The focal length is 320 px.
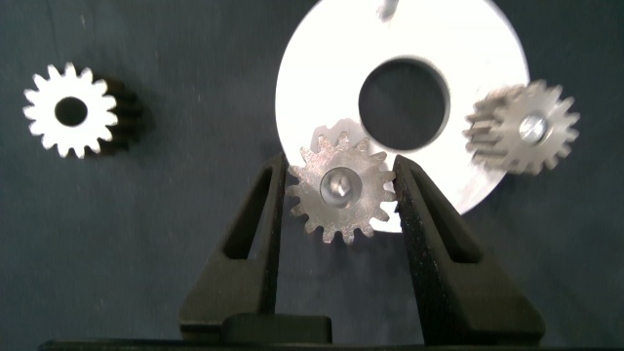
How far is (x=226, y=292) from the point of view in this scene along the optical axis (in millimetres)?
70

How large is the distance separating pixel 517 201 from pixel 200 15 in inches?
8.21

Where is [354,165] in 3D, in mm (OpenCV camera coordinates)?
(15, -4, 113)

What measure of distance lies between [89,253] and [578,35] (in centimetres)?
30.4

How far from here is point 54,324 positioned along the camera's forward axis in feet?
0.59

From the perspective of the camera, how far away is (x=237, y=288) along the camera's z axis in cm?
7.1

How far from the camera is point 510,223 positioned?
0.618ft

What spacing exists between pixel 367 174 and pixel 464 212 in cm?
9.2

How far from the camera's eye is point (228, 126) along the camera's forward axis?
0.569ft

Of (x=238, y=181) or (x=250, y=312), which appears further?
(x=238, y=181)

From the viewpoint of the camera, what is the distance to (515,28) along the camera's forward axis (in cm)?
17.6

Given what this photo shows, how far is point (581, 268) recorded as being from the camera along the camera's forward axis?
194 mm

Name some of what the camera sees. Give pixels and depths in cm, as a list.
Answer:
- disc (488, 58): 16.9 cm

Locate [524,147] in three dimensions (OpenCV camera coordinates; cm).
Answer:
(10.1, -1.3, 14.9)

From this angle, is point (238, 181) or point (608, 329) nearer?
point (238, 181)

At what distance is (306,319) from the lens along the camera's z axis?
0.06 meters

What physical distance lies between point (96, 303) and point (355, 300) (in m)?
0.15

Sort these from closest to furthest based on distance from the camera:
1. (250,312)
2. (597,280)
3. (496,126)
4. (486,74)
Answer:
(250,312)
(496,126)
(486,74)
(597,280)
